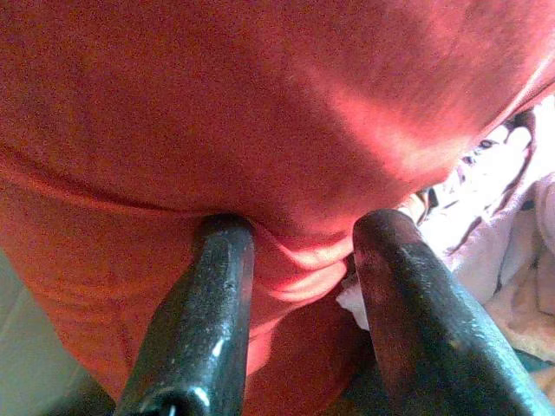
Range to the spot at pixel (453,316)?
59mm
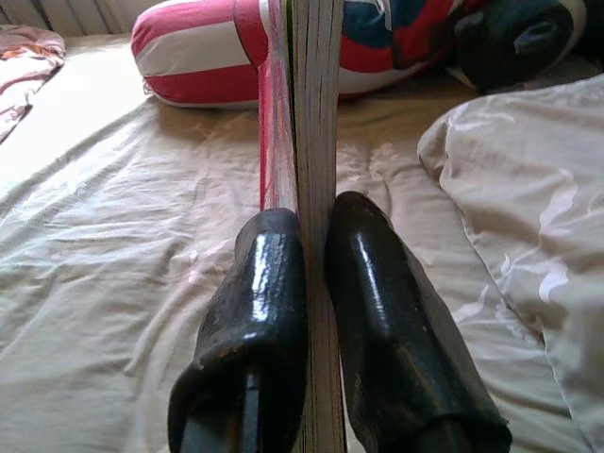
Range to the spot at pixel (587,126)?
387mm
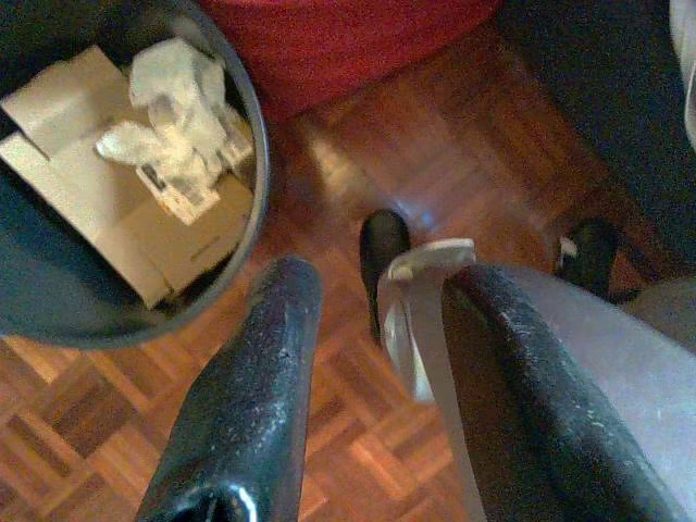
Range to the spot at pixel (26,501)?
672mm
